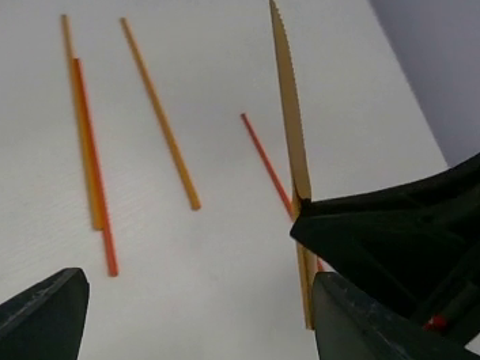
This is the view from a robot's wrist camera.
From the wrist camera, does the slim orange chopstick-like stick near 125,27 show up left or right of the gripper? Answer: left
The slim orange chopstick-like stick near 125,27: still ahead of the fingertips after they advance 880 millimeters in the direction they face? Answer: No.
